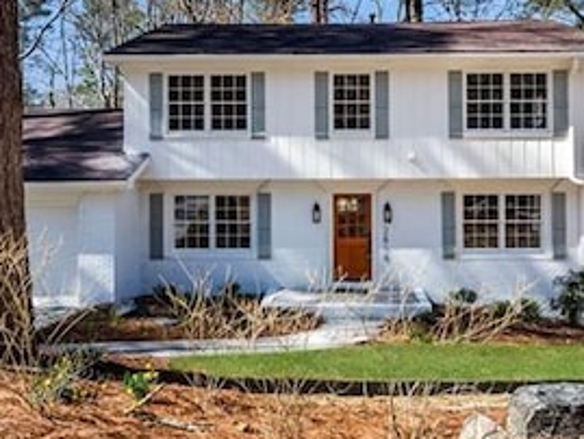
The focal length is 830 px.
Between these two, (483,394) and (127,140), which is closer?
(483,394)

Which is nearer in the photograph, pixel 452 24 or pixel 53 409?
pixel 53 409

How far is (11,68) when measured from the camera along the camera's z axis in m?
7.45

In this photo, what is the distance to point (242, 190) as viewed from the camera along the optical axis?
1584 centimetres

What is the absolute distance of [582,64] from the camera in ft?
49.1

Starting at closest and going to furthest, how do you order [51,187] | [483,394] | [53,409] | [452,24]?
[53,409] → [483,394] → [51,187] → [452,24]

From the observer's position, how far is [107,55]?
15317 millimetres

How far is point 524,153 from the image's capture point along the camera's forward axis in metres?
15.1

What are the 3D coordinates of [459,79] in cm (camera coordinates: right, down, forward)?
(315, -264, 1536)

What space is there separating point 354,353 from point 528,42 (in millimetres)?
7880

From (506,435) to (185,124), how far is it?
10.7 m

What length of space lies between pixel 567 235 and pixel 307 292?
504 centimetres

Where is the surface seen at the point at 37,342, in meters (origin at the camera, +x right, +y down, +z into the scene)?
(-2.24, 1.08, 7.46)

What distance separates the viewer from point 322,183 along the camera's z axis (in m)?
15.7

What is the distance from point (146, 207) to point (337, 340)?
5.54 m

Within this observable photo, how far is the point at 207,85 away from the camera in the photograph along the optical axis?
15816 millimetres

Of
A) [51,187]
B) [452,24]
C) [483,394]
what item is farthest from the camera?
[452,24]

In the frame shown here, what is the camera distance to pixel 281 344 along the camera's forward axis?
10714 mm

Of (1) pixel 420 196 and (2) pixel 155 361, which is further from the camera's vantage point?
(1) pixel 420 196

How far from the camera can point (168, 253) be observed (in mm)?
15935

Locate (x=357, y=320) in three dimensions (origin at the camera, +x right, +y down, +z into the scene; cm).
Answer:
(110, 168, 1384)

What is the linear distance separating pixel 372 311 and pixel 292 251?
2463 millimetres

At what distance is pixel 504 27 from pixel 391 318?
7269mm
